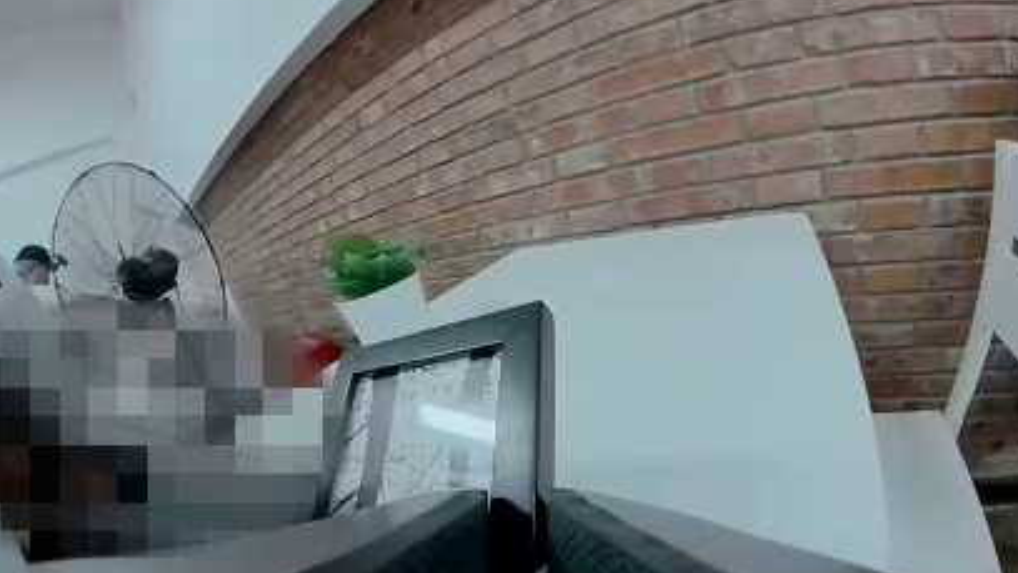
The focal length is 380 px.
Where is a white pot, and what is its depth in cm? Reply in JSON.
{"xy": [393, 314], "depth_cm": 42.6}
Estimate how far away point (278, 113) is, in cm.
116.3
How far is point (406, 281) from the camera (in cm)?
42.6
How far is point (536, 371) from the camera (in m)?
0.124
